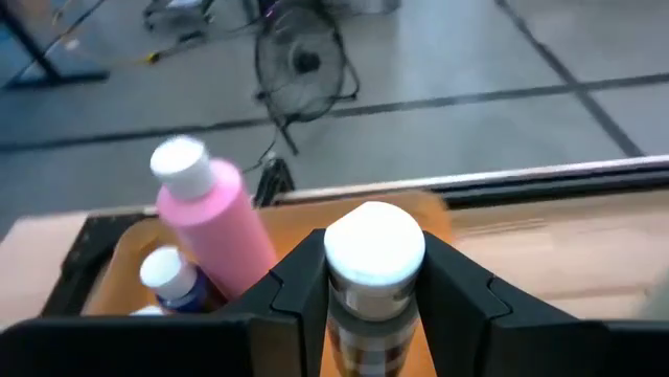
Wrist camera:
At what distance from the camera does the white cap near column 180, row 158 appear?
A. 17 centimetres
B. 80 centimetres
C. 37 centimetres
A.
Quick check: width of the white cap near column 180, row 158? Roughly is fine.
3 centimetres
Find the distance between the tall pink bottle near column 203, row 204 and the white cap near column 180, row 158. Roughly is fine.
3 centimetres
